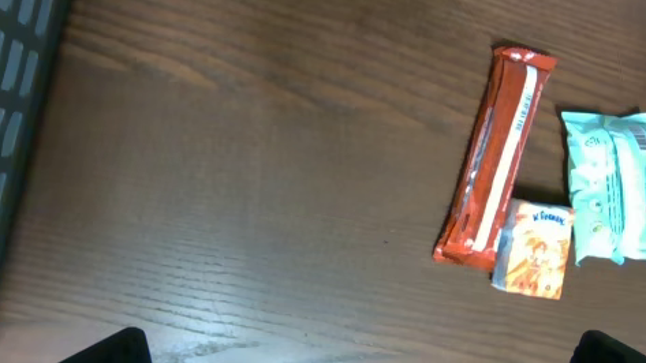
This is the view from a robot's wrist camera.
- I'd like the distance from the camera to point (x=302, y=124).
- Around 0.34 metres
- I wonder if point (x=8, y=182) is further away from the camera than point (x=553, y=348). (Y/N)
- N
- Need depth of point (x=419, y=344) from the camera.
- Around 0.35 metres
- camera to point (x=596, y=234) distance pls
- Around 0.33 metres
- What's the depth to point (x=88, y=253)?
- Around 0.32 metres
